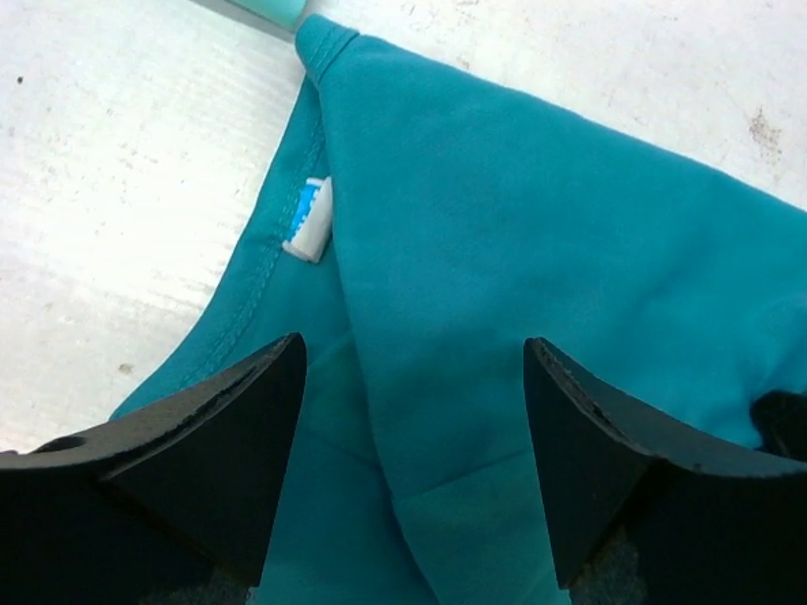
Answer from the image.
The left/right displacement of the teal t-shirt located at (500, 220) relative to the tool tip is 1 inch to the right.
